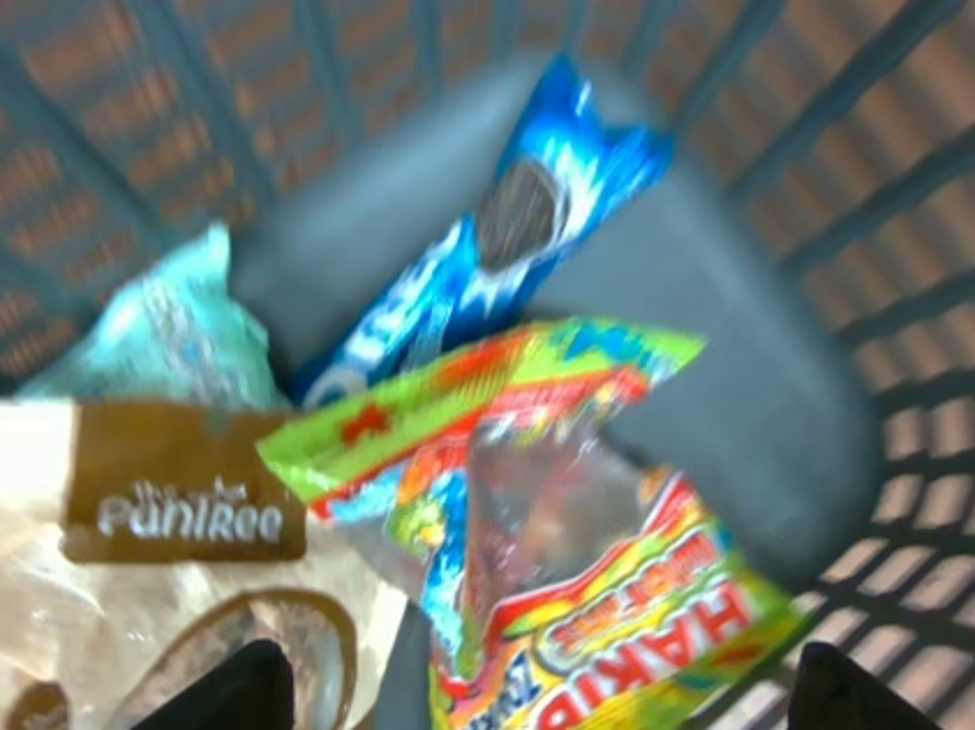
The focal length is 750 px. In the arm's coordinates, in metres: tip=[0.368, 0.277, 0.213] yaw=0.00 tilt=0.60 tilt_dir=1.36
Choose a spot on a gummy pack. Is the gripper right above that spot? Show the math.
Gummy pack: at (578, 165)
Where the gripper would land: (463, 583)
Offset right in the picture ≈ 0.041 m
Offset up in the picture ≈ 0.151 m
Picture right, in the arm's axes = (cos(yaw), sin(yaw)) = (cos(0.00), sin(0.00)) = (1.000, 0.000)
Picture up, in the arm's axes = (-sin(yaw), cos(yaw)) = (0.000, 1.000)
Move = offset right * picture right + offset up * picture up = 0.041 * (1.000, 0.000) + 0.151 * (0.000, 1.000) = (0.041, 0.151) m
New position = tip + move = (0.368, 0.277) + (0.041, 0.151) = (0.409, 0.428) m
Distance to move = sqrt(0.041^2 + 0.151^2) = 0.156 m
Lined up (within 0.02 m)? 0.156 >= 0.02, so no
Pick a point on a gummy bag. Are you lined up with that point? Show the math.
Gummy bag: at (562, 557)
Where the gripper would land: (463, 583)
Offset right in the picture ≈ 0.033 m
Offset up in the picture ≈ 0.007 m
Picture right, in the arm's axes = (cos(yaw), sin(yaw)) = (cos(0.00), sin(0.00)) = (1.000, 0.000)
Picture up, in the arm's axes = (-sin(yaw), cos(yaw)) = (0.000, 1.000)
Move = offset right * picture right + offset up * picture up = 0.033 * (1.000, 0.000) + 0.007 * (0.000, 1.000) = (0.033, 0.007) m
New position = tip + move = (0.368, 0.277) + (0.033, 0.007) = (0.401, 0.284) m
Distance to move = sqrt(0.033^2 + 0.007^2) = 0.034 m
Lined up (within 0.02 m)? 0.034 >= 0.02, so no
